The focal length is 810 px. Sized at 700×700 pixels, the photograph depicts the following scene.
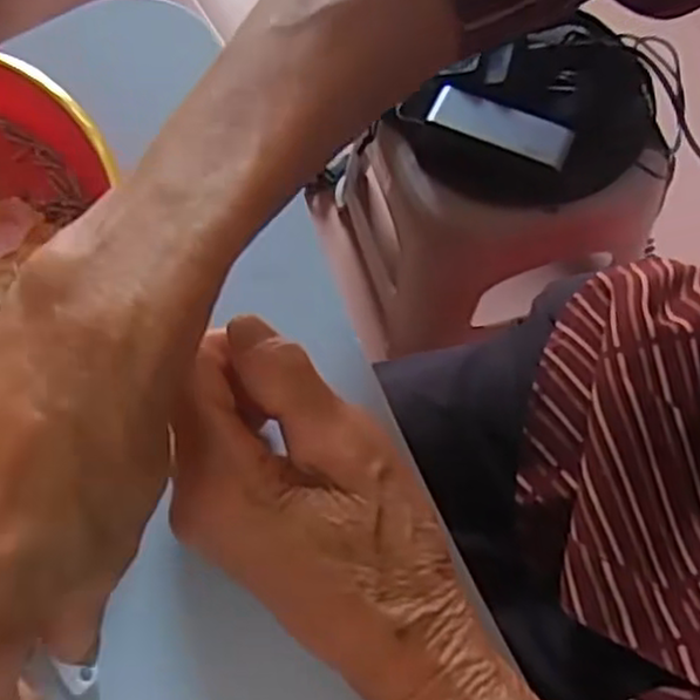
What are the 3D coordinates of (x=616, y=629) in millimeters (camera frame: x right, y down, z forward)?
(118, 124, 394)

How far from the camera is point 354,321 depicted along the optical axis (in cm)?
105.1

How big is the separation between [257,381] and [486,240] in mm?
599

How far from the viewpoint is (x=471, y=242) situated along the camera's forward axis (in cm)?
80.4

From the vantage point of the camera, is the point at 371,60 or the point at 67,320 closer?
the point at 67,320

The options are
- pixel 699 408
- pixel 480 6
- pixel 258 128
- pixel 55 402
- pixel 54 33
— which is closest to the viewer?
pixel 55 402

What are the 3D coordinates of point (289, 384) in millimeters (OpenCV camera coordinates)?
(-19, 9, 239)

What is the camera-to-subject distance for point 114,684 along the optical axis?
27.5 cm

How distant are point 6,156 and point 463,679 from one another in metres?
0.268

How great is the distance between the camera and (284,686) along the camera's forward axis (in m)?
0.266

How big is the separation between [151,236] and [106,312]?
0.082 ft

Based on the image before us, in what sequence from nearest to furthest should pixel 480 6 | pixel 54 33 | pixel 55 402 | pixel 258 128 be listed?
1. pixel 55 402
2. pixel 258 128
3. pixel 480 6
4. pixel 54 33

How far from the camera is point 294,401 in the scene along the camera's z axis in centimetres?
23.7

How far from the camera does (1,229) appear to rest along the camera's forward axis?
323 millimetres

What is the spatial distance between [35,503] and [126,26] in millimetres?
263

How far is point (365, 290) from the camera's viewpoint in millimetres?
1034

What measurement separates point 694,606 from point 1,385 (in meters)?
0.331

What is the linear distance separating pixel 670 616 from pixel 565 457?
8.4 cm

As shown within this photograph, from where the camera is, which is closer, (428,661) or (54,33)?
(428,661)

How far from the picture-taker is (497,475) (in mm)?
446

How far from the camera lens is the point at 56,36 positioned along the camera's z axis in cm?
36.1

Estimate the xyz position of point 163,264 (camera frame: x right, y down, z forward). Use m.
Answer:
(-0.049, -0.022, 0.204)

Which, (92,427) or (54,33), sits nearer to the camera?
(92,427)
